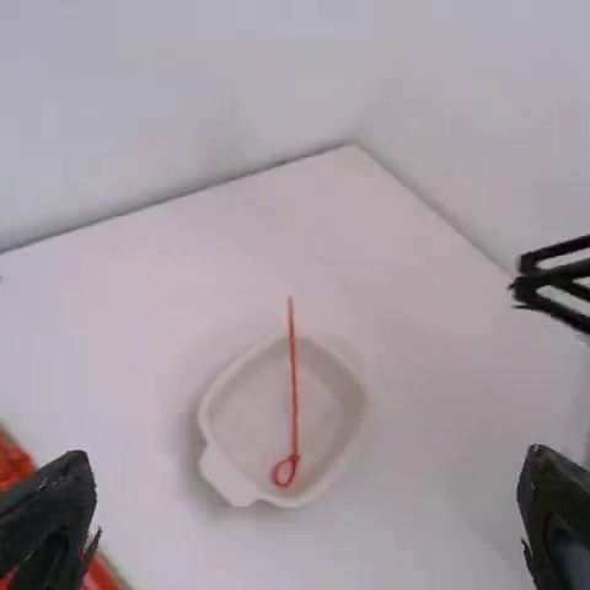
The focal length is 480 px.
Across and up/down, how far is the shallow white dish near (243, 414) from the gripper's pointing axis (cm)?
6.4 cm left / 25.3 cm down
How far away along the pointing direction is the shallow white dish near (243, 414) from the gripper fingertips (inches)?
approx. 12.7 in
